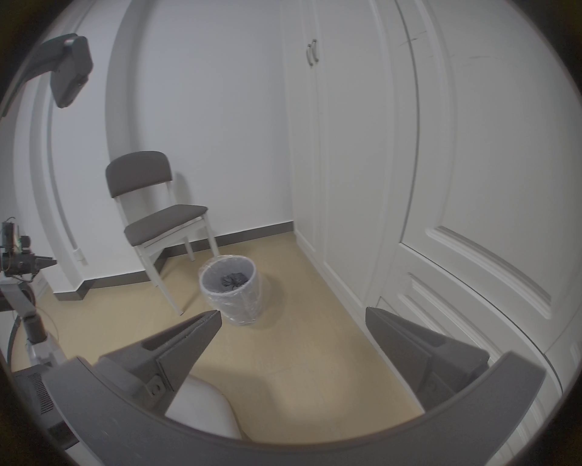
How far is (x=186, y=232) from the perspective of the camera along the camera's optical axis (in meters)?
0.636

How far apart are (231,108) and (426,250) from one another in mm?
1221

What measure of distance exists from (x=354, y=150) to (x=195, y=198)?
3.479ft

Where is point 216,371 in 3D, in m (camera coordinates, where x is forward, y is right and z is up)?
(0.429, -0.273, -0.507)

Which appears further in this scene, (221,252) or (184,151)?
(221,252)

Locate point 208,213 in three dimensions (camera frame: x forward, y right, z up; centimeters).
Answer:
(108.4, -61.8, 14.8)

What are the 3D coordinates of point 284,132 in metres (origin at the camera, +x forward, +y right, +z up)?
(1.000, -0.044, 0.716)

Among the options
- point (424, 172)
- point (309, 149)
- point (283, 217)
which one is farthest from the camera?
point (283, 217)

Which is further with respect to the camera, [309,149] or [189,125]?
[189,125]

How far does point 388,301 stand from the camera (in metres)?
0.380

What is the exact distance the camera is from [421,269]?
26.8cm

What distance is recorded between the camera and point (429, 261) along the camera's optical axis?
253mm

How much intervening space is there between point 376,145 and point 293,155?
613mm

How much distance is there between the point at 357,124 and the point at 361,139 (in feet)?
0.146

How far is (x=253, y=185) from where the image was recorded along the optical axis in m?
1.106

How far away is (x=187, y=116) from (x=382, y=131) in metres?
1.124

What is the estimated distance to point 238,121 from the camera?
876mm

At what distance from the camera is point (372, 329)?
7.7cm

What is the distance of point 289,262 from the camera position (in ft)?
3.293

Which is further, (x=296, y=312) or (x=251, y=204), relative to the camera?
(x=251, y=204)

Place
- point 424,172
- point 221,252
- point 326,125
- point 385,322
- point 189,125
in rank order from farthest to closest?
point 221,252 > point 189,125 > point 326,125 > point 424,172 > point 385,322

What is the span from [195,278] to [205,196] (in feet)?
1.877

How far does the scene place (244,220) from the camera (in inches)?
47.28
